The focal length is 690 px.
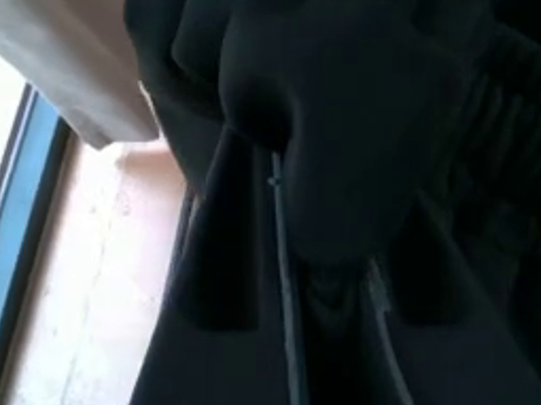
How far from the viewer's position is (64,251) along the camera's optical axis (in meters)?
1.36

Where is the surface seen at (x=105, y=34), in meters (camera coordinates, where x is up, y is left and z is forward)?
(0.269, 0.264, 1.080)

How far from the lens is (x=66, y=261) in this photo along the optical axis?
1.35 meters

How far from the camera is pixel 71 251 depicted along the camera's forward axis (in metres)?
1.36

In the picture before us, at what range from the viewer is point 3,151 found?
141.8 centimetres

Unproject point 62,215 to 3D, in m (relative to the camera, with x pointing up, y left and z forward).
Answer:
(-0.024, 0.418, 1.383)

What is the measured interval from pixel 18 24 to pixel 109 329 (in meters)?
0.61

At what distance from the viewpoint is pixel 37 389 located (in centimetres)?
129.9

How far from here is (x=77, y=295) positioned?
1.33m

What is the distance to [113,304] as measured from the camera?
130.8 centimetres

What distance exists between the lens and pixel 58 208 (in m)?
1.39

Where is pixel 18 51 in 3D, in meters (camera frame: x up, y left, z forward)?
(0.218, 0.364, 0.972)

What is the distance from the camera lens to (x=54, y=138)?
54.71 inches
